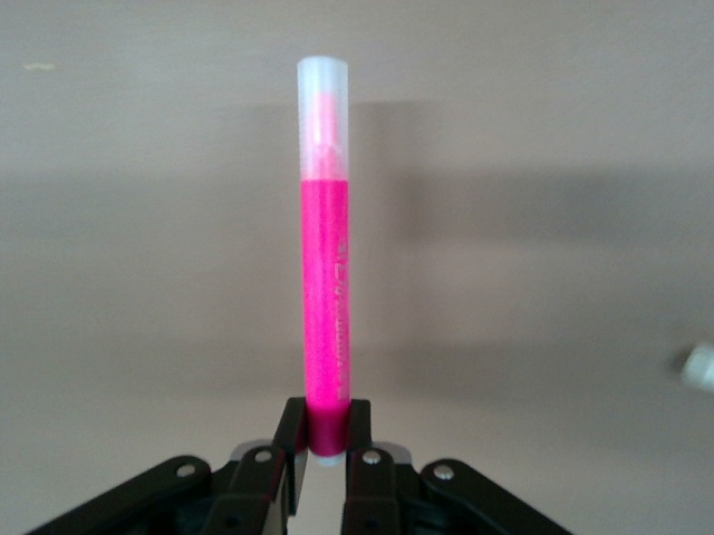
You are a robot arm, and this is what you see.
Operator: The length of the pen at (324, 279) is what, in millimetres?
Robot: 128
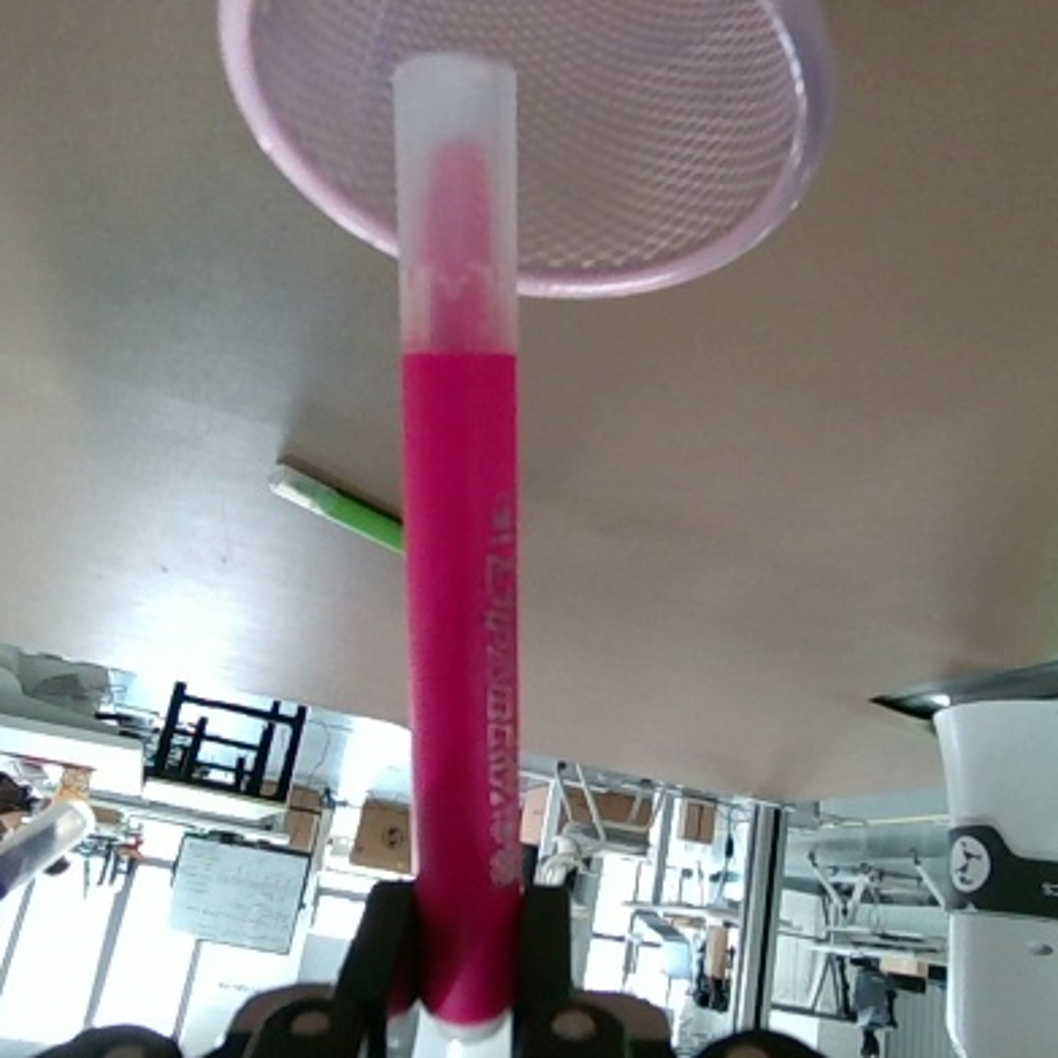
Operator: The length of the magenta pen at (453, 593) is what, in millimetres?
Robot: 128
